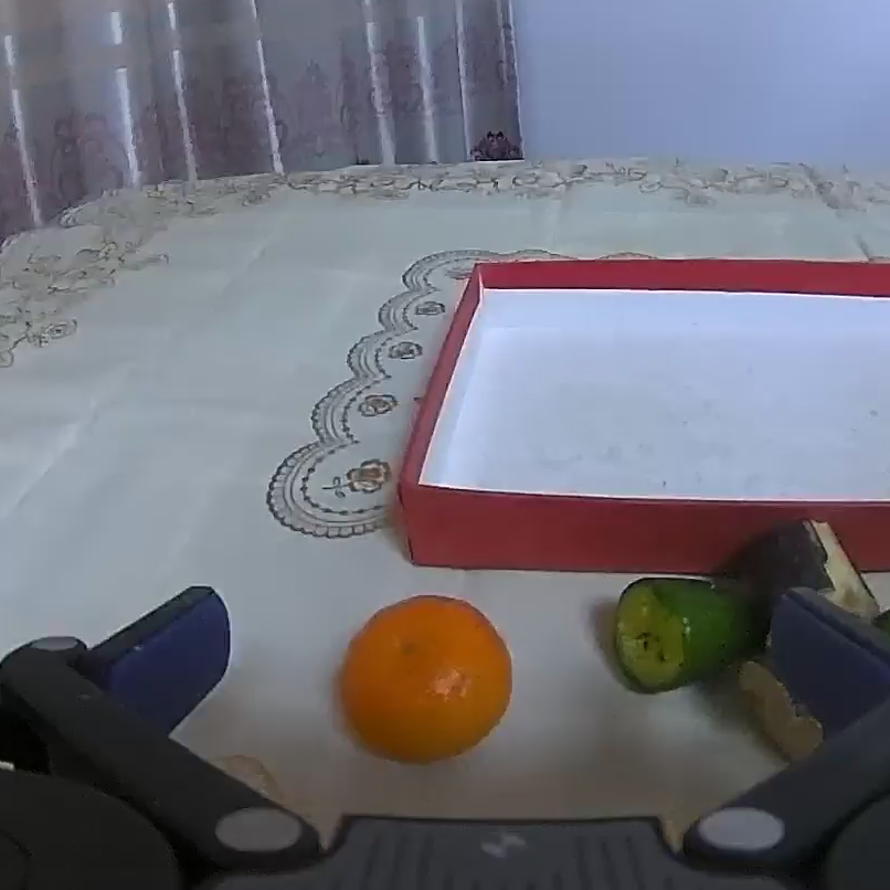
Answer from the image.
### For my lab report, what is the width of the large orange mandarin at pixel (x=428, y=668)?
About 4.4 cm

### Which is more close to camera, the shallow red cardboard tray or the large orange mandarin at pixel (x=428, y=668)?
The large orange mandarin

